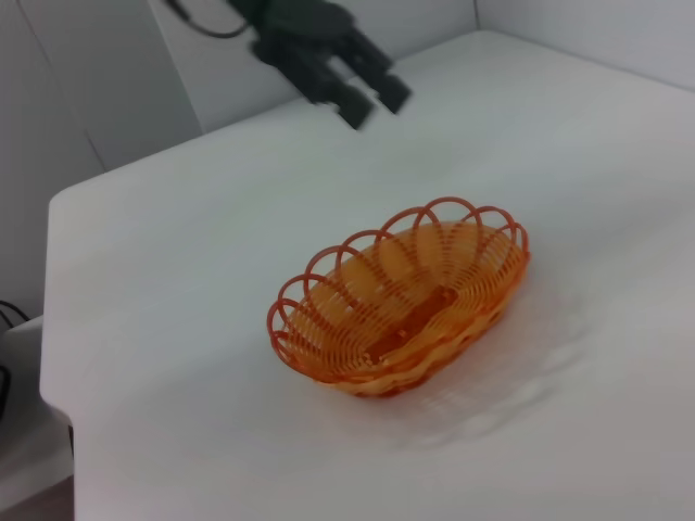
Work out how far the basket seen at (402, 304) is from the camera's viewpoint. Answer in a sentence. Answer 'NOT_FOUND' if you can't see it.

The z-distance from the camera to the basket seen at (402, 304) is 49.3 cm.

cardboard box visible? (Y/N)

N

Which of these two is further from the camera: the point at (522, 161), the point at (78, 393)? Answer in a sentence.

Of the pair the point at (522, 161) and the point at (78, 393), the one farther out is the point at (522, 161).

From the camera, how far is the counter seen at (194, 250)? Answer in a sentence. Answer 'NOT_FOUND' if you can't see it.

The depth at the counter seen at (194, 250) is 65.4 cm.

